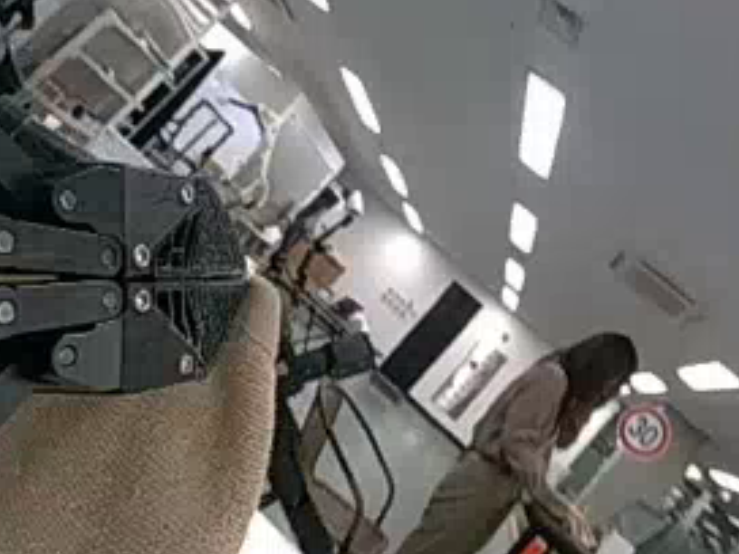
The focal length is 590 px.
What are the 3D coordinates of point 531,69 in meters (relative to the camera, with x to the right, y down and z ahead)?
(0.970, -1.245, 3.424)

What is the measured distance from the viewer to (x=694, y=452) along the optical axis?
7.30 metres

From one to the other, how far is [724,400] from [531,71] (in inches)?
152.68

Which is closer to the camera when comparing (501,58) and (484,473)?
(484,473)

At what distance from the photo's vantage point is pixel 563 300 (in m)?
6.42

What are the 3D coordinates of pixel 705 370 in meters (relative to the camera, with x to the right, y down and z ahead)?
(3.046, 0.855, 5.009)

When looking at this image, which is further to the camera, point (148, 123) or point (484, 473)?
point (148, 123)

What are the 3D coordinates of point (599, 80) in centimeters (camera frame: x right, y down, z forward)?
(122.6, -105.4, 301.0)

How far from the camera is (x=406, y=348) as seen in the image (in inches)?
329.02

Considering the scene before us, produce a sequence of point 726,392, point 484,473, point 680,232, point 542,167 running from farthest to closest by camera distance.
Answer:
point 726,392, point 542,167, point 680,232, point 484,473

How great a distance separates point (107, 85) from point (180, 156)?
774 mm

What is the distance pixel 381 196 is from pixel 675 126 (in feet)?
18.38

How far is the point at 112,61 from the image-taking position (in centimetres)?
501.6

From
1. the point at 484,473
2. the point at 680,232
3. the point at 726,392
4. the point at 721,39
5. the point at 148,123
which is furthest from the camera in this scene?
the point at 148,123

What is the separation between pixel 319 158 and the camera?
307.36 inches

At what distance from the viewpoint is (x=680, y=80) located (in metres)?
2.56

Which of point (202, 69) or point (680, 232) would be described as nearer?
point (680, 232)

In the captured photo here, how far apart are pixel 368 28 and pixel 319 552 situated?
4708 mm

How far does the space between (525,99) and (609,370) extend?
232.9 centimetres

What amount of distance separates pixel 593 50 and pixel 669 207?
117.4cm

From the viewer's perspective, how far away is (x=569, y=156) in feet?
12.77

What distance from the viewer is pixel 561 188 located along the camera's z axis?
4.37 meters

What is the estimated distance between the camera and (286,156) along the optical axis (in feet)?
24.76
